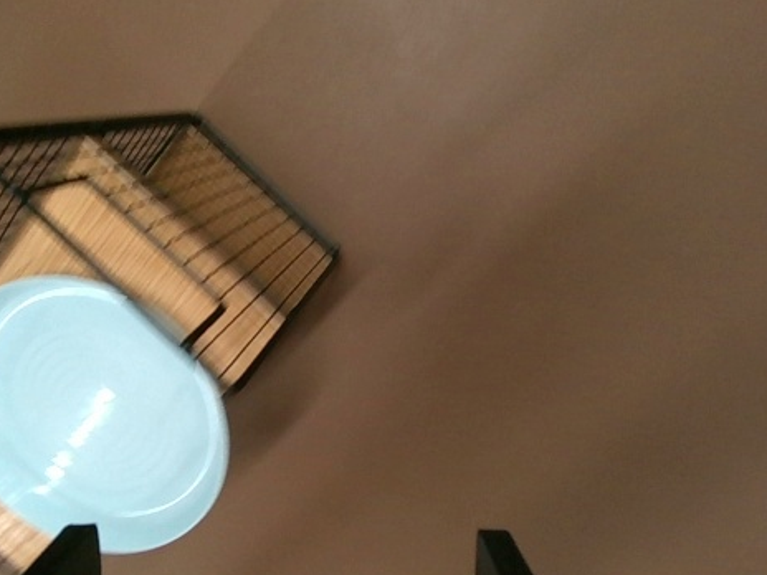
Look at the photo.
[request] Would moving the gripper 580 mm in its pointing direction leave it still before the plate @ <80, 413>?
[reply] no
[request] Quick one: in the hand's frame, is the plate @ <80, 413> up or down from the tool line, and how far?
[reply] 33 mm down
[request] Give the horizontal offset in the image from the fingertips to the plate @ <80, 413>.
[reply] 147 mm left
